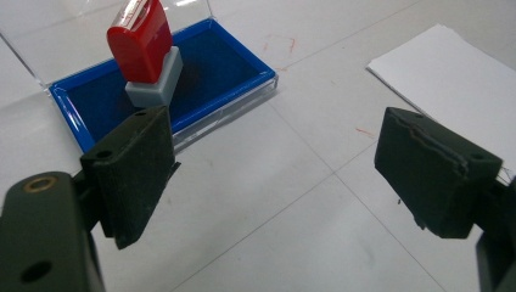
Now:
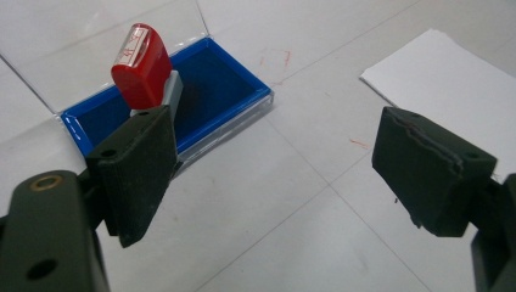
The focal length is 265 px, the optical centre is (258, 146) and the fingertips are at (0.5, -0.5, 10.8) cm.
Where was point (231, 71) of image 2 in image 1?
[234, 52]
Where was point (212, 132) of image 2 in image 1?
[211, 112]
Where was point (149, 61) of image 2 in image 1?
[149, 28]
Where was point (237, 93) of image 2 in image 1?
[240, 75]
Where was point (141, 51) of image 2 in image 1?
[141, 16]
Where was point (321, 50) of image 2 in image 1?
[327, 39]
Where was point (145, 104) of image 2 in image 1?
[143, 76]
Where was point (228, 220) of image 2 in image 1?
[225, 205]
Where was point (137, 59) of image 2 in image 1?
[136, 23]
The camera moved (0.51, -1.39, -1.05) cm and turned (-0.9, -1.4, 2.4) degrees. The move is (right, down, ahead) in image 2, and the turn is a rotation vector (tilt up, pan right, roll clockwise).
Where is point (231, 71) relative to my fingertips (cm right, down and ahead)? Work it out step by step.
Match in image 1: (234, 52)
Lens distortion: small
With the camera's turn undone = (234, 52) rotated by (0.9, 1.4, -2.4) degrees = (236, 48)
Shift in y = 48 − 71 = -23 px
Pixels from centre = 48 − 146 = -98 px
Depth = (focal length × move down − pixels from centre × move ahead) / shift = (265 × (-1.39) − (-98) × (-1.05)) / (-23) = (-368.35 − 102.9) / (-23) = -471.25 / (-23) = 20.5 cm
Right of the camera = (x − centre x) × depth / focal length = (231 − 258) × 20.5 / 265 = -2.1 cm
Down from the camera = (y − centre y) × depth / focal length = (71 − 146) × 20.5 / 265 = -5.8 cm
From the fingertips = (right, down, depth) − fingertips = (-2.1, -5.8, 20.5) − (0.5, -0.5, 10.8) = (-2.6, -5.3, 9.7) cm
Is that point where the fingertips would close? no
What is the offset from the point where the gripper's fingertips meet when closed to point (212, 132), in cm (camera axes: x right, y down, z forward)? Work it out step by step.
Match in image 1: (211, 112)
Lens distortion: small
With the camera's turn undone = (211, 112) rotated by (0.9, 1.4, -2.4) degrees = (216, 110)
Shift in y = 110 − 132 = -22 px
Pixels from centre = 110 − 146 = -36 px
Depth = (focal length × move down − pixels from centre × move ahead) / shift = (265 × (-1.39) − (-36) × (-1.05)) / (-22) = (-368.35 − 37.8) / (-22) = -406.15 / (-22) = 18.5 cm
Right of the camera = (x − centre x) × depth / focal length = (212 − 258) × 18.5 / 265 = -3.2 cm
Down from the camera = (y − centre y) × depth / focal length = (132 − 146) × 18.5 / 265 = -1.0 cm
From the fingertips = (right, down, depth) − fingertips = (-3.2, -1.0, 18.5) − (0.5, -0.5, 10.8) = (-3.7, -0.5, 7.7) cm
Is that point where the fingertips would close? no
